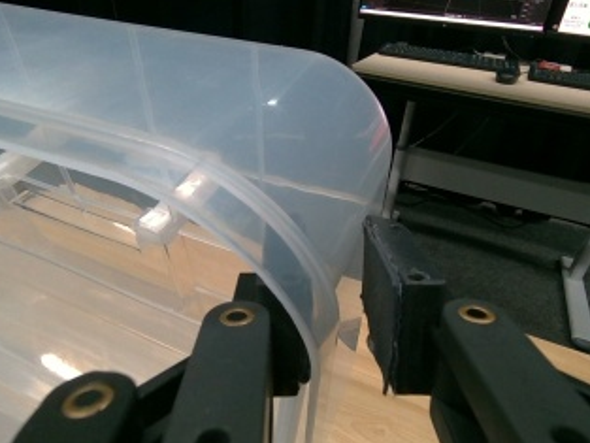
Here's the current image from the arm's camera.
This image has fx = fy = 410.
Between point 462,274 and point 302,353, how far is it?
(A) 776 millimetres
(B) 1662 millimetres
(B)
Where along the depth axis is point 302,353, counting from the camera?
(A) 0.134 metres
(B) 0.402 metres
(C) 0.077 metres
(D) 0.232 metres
(C)
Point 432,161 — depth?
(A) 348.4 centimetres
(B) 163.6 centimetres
(B)
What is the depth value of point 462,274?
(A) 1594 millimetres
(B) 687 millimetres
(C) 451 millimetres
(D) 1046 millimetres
(A)
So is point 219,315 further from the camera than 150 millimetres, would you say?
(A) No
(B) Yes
(A)
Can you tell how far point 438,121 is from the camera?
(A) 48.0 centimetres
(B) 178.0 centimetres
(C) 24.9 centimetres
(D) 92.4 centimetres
(B)
